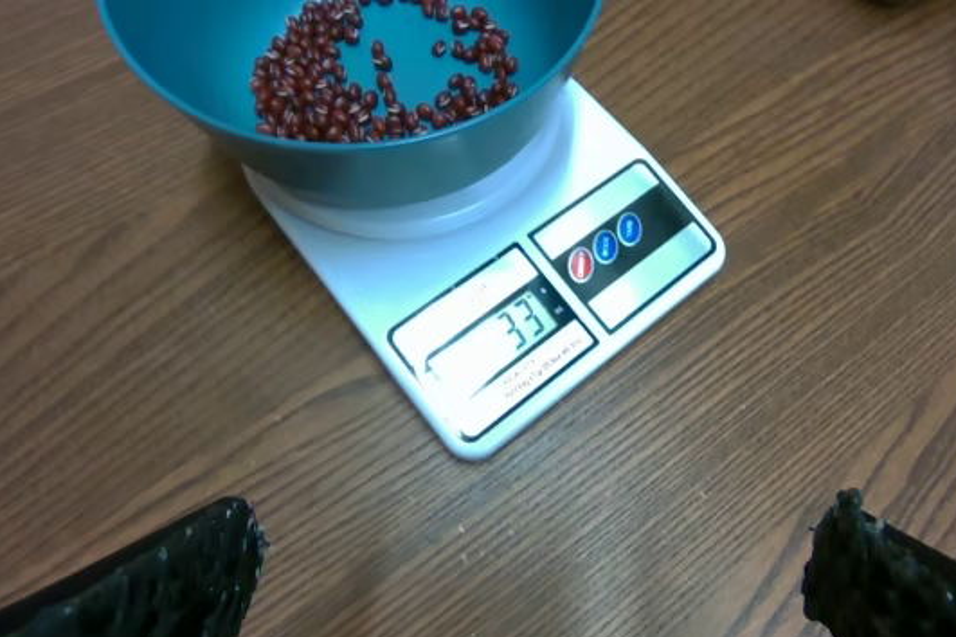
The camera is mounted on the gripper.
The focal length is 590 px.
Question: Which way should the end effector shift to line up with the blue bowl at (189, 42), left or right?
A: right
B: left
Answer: B: left

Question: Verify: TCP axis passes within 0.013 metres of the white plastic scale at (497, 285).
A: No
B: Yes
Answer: A: No

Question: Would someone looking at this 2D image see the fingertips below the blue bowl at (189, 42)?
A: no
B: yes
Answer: B: yes

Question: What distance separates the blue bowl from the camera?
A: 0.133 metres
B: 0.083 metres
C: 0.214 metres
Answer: C: 0.214 metres

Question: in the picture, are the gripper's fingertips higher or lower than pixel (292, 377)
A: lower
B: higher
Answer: A: lower

